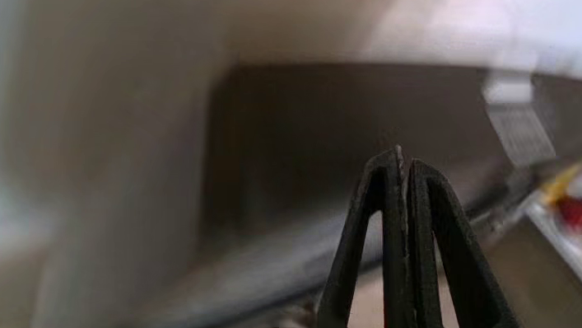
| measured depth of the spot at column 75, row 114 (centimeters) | 29 |
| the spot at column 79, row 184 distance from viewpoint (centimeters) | 33 |
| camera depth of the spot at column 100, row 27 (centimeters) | 25 |
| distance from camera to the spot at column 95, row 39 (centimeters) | 26 |
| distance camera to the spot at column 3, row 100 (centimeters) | 26 |
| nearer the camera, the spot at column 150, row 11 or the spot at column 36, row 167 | spot at column 150, row 11 |
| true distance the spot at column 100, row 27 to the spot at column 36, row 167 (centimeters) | 10 |
